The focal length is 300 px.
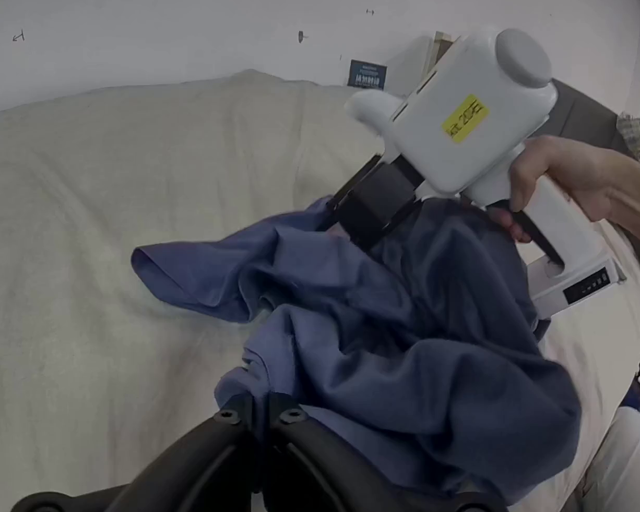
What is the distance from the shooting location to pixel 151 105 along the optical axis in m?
0.506

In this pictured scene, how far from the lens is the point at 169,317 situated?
0.179 meters

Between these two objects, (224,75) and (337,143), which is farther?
(224,75)

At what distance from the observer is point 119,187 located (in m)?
0.266

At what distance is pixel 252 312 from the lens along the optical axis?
19.1 centimetres

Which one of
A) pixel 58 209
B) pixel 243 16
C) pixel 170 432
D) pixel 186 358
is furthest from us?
pixel 243 16

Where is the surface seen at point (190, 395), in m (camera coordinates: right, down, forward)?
(-0.072, 0.081, 0.147)

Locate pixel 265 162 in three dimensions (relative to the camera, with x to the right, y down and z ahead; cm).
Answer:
(-6.7, -12.2, 36.9)

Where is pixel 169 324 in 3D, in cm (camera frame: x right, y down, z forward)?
(-9.8, 4.6, 17.5)

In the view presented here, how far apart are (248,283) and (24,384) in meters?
0.167

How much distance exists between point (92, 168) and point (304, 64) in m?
0.938

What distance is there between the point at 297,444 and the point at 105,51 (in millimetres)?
1111

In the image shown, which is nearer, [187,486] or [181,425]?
[187,486]

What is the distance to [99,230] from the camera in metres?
0.215

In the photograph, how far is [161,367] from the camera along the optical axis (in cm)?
15.3

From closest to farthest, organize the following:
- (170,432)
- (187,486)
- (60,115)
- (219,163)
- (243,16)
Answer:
(187,486) → (170,432) → (219,163) → (60,115) → (243,16)

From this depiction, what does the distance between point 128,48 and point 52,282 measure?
3.055 ft

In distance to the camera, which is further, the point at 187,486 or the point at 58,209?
the point at 58,209

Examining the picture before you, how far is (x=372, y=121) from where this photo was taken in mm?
207

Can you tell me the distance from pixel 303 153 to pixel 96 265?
31.1 cm

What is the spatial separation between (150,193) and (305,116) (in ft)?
1.271

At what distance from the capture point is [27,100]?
1.851 ft

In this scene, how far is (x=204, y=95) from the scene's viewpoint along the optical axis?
597 mm
